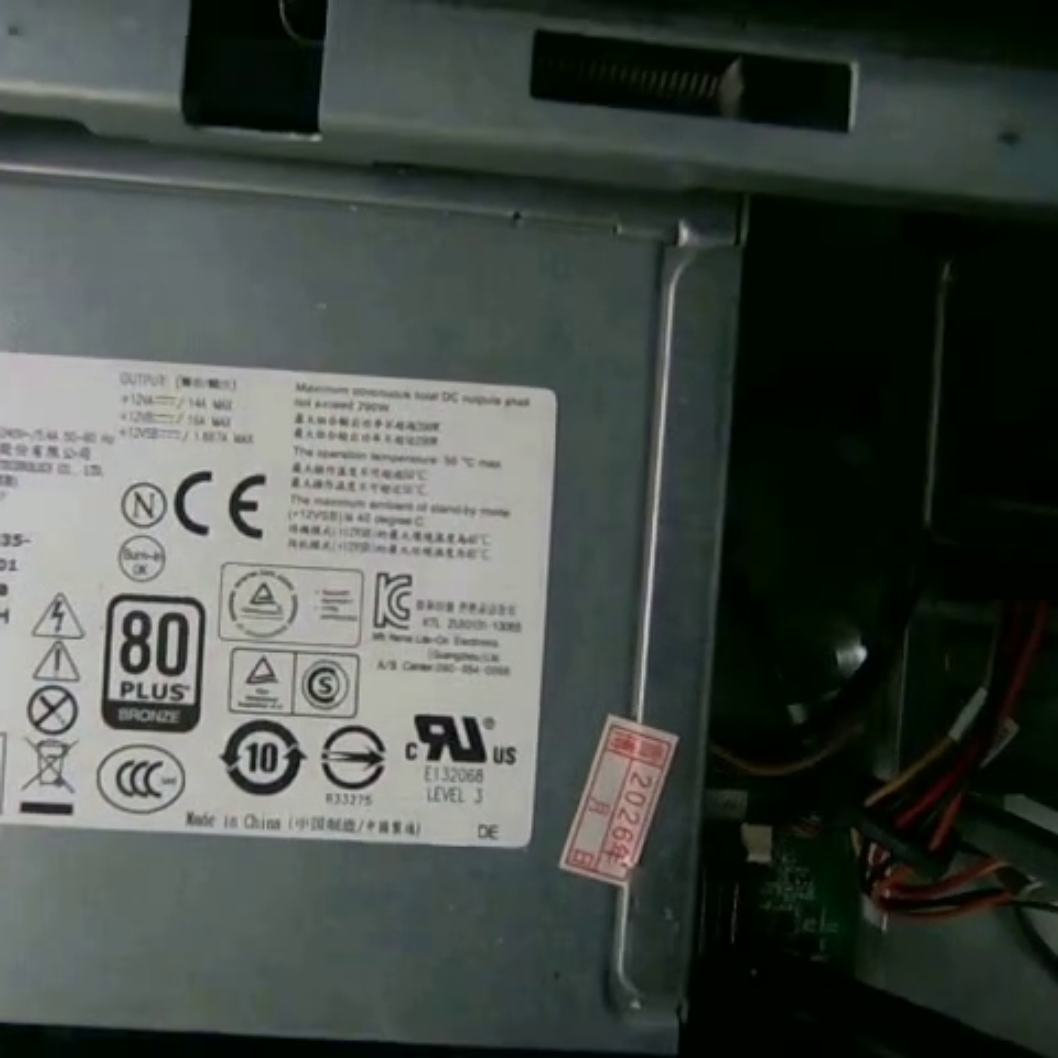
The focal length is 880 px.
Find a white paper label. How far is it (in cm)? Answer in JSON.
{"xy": [78, 594], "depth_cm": 7.9}
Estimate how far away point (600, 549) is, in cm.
8.2
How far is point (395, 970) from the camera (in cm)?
8.1
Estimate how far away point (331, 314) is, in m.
0.08
